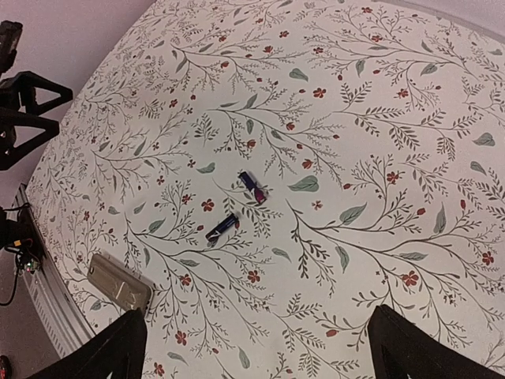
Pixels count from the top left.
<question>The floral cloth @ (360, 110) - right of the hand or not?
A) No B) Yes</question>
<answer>B) Yes</answer>
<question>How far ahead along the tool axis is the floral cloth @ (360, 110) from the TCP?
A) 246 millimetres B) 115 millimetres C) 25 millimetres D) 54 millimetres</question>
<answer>A) 246 millimetres</answer>
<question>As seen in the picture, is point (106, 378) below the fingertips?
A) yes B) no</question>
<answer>A) yes</answer>
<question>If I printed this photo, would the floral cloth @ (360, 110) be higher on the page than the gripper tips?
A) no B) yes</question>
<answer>B) yes</answer>
